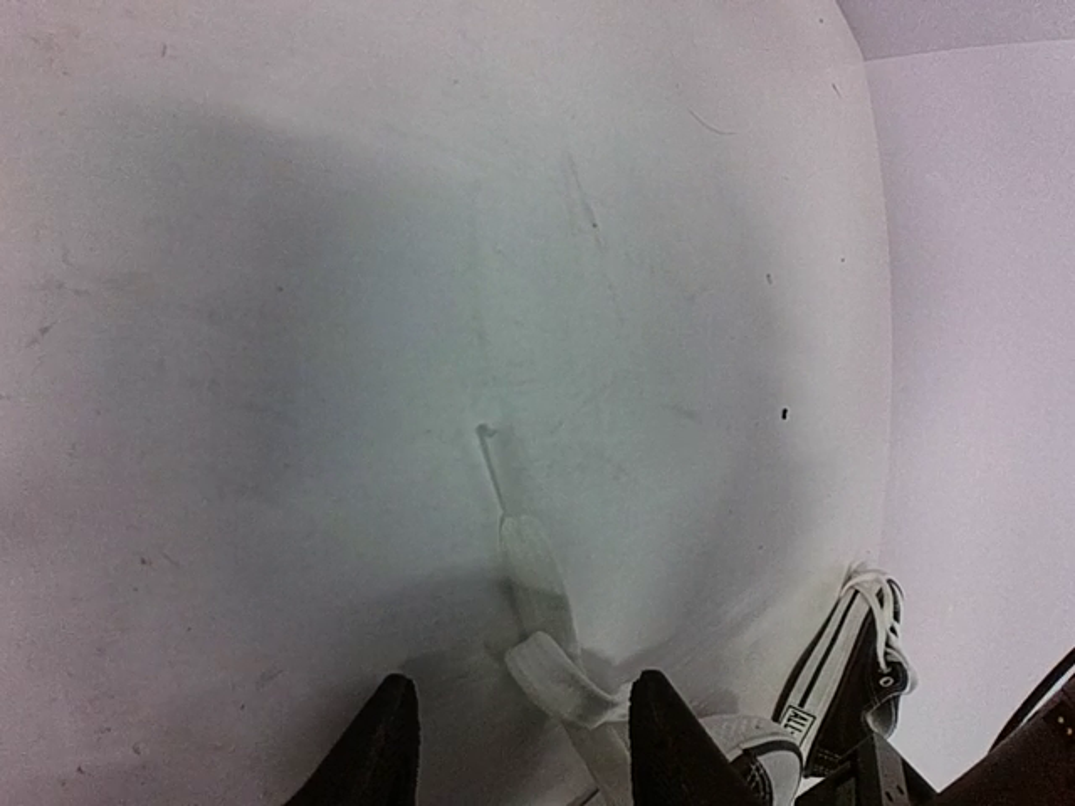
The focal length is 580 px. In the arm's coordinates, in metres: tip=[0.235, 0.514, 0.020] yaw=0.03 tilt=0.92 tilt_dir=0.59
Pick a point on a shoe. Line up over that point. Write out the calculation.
Shoe: pixel (849, 680)
Where the gripper would land: (469, 662)
Offset right in the image ~ 0.246 m
Offset up in the image ~ -0.110 m
Image right, in the arm's axes = (cos(yaw), sin(yaw)) = (cos(0.03), sin(0.03)) = (1.000, 0.030)
Image up, in the arm's axes = (-sin(yaw), cos(yaw)) = (-0.030, 1.000)
Move = offset right * image right + offset up * image up = 0.246 * (1.000, 0.030) + (-0.110) * (-0.030, 1.000) = (0.249, -0.103) m
Goal = tip + move = (0.235, 0.514) + (0.249, -0.103) = (0.484, 0.411) m
Length of the move = sqrt(0.249**2 + (-0.103)**2) = 0.269 m
Lined up before moving (within 0.02 m)? 0.269 >= 0.02, so no
